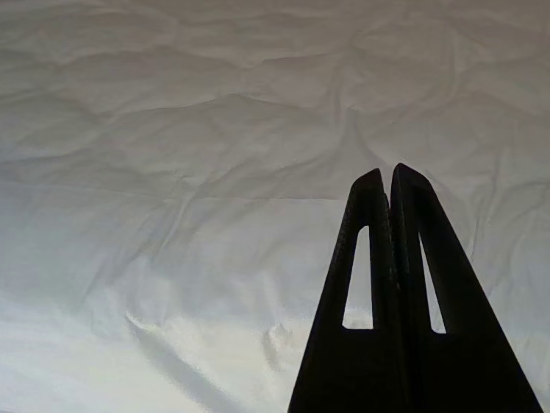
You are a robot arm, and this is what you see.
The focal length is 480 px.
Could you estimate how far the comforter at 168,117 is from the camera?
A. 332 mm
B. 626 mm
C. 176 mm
B
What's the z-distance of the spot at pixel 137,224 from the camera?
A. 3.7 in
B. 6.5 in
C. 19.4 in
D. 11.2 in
C
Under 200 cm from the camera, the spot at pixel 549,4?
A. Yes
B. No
A
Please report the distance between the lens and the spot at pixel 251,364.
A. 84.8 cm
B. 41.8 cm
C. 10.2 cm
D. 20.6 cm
B
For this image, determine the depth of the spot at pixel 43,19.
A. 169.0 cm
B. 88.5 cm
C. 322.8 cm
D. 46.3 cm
B
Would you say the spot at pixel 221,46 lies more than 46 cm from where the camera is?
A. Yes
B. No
A
